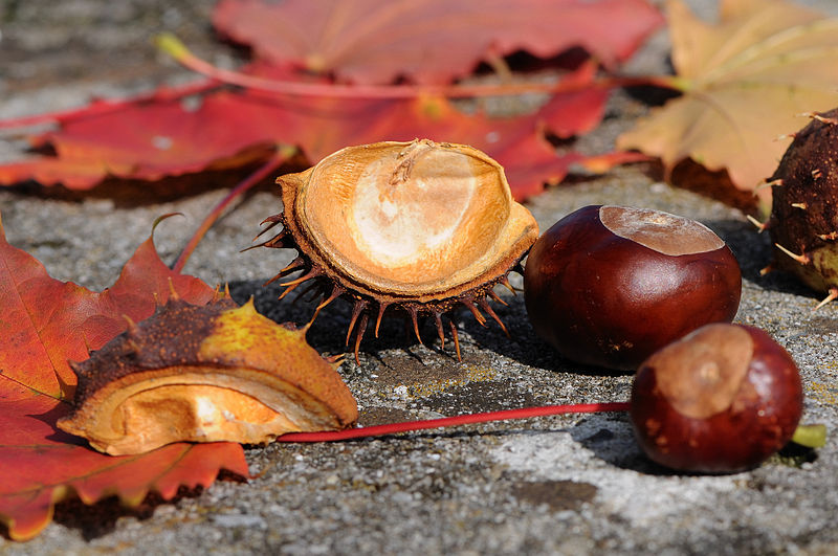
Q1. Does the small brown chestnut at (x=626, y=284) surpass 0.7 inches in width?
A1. yes

